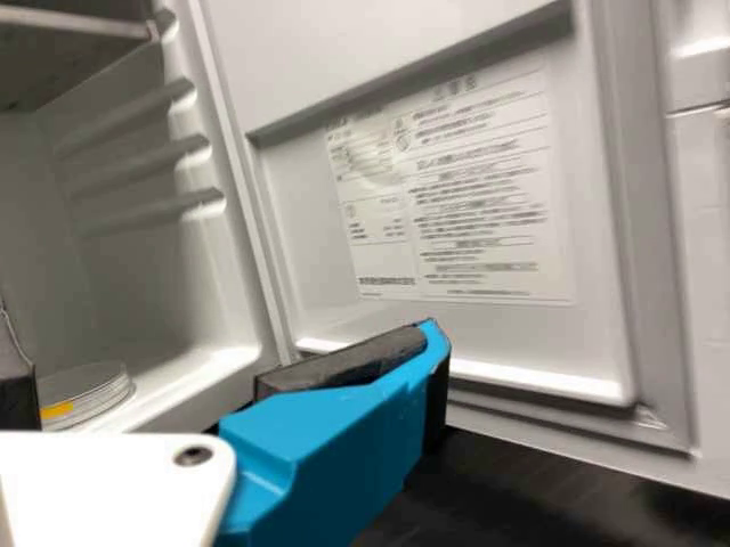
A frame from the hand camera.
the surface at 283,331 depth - 44 centimetres.
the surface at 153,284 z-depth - 54 centimetres.
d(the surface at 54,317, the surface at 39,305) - 2 centimetres.
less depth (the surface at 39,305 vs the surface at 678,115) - The surface at 678,115.
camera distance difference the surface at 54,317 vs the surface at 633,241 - 36 centimetres.
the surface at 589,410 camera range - 26 centimetres.
